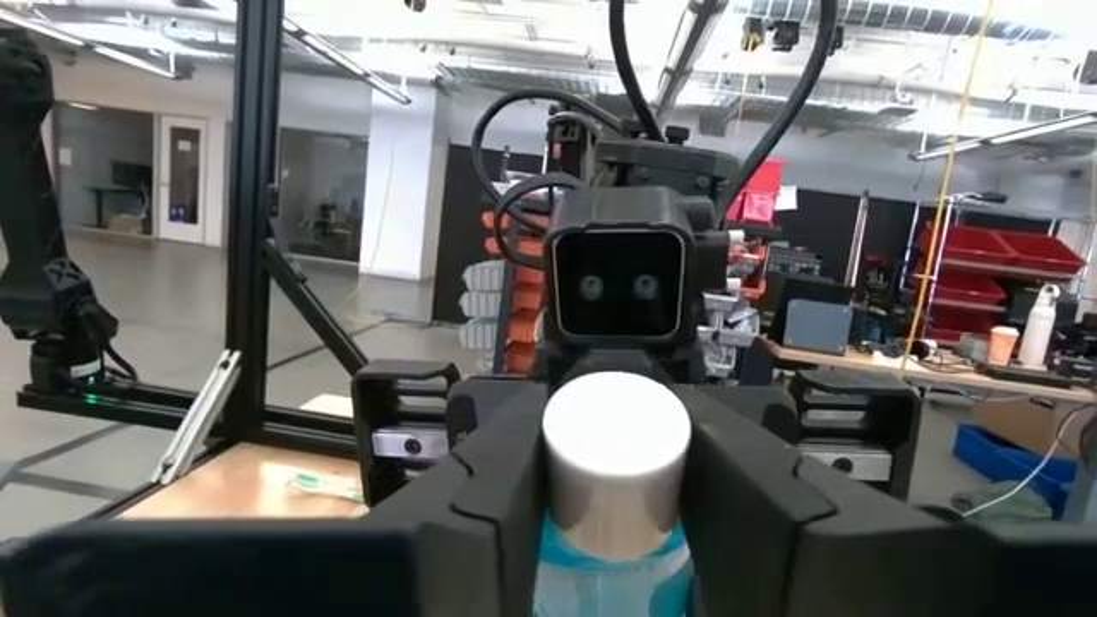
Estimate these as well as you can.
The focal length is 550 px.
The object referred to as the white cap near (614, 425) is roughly 3.0 cm long.
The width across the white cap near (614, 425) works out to 2.0 cm.
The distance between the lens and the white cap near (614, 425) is 8.6 cm.
